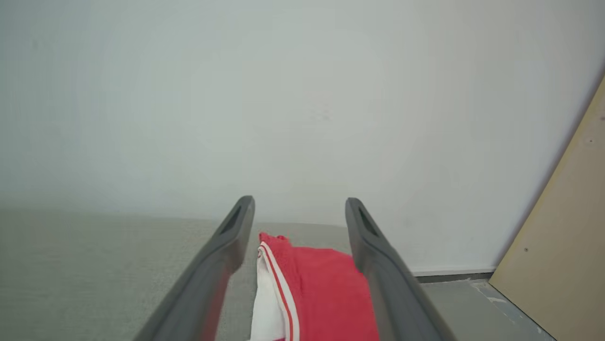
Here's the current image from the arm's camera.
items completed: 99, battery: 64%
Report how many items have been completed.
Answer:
99 items have been completed.
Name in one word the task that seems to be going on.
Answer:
Folding
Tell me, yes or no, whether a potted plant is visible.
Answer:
No, there isn't one.
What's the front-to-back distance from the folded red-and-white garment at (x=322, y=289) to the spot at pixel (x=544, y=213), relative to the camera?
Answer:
55 cm
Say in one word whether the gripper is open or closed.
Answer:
Open
